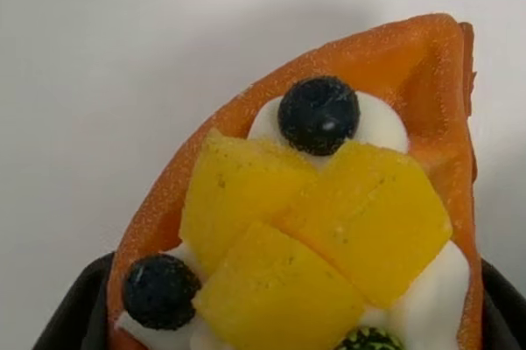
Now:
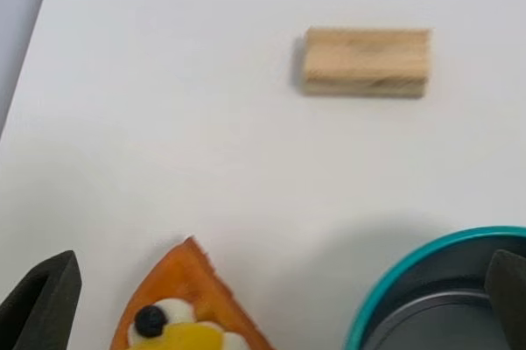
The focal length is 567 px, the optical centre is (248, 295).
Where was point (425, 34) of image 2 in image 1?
out of view
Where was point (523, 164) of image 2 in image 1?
out of view
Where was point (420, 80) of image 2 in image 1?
out of view
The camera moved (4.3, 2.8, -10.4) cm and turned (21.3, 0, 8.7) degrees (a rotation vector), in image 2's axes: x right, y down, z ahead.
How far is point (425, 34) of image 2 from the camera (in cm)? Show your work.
Same point in image 1: out of view, so can't triangulate
Estimated depth ≈ 27.4 cm
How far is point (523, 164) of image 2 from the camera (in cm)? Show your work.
Same point in image 1: out of view, so can't triangulate
Estimated depth ≈ 26.8 cm
